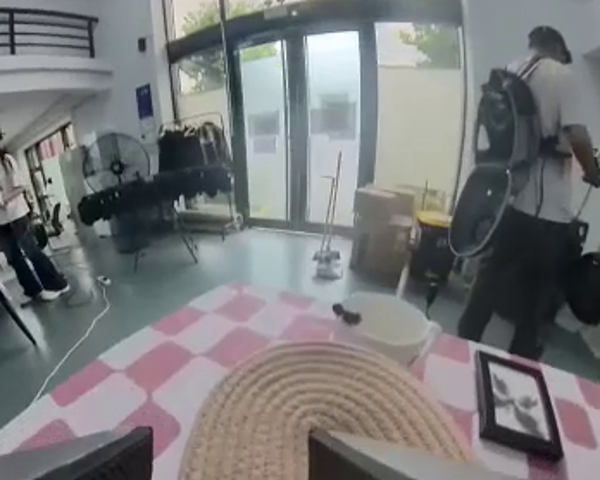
Which object has the greater depth, the spot at 42,159 or the spot at 235,240?
Answer: the spot at 42,159
Report the depth value at the spot at 188,152. A rough figure will do.
Answer: 3.0 metres
How far does the camera sit from the spot at 11,149? A rough figure will do.
Answer: 4.7 metres
At what distance from the camera does the spot at 325,284 appear? A rough figure will do.
Answer: 2.2 metres
What's the length of the vector from the spot at 235,240 to the spot at 11,149? A rough figure will do.
Answer: 7.9 metres
Depth to the spot at 76,118, please. A rough figure will do.
Answer: 3.7 metres
